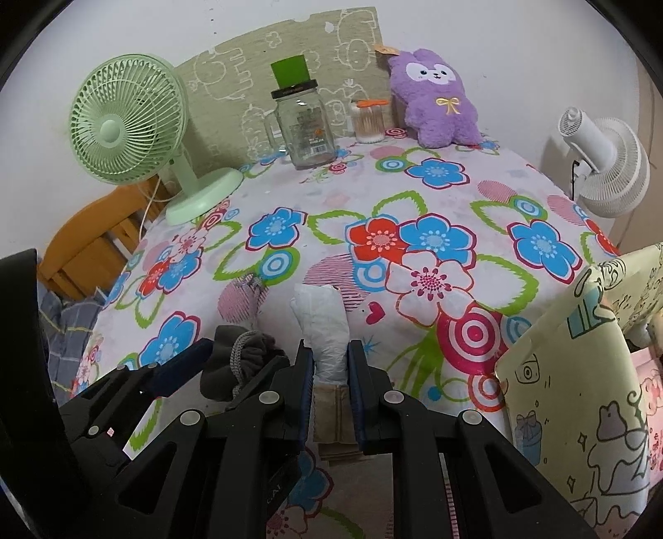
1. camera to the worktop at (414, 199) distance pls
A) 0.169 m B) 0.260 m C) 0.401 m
B)
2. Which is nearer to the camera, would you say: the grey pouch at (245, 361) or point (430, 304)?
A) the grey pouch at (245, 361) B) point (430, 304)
A)
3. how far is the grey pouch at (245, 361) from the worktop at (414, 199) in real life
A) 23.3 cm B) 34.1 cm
A)
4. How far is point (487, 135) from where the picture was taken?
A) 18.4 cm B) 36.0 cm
B)
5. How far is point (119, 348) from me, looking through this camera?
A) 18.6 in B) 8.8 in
B)
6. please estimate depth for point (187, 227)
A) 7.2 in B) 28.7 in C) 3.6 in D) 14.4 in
D)
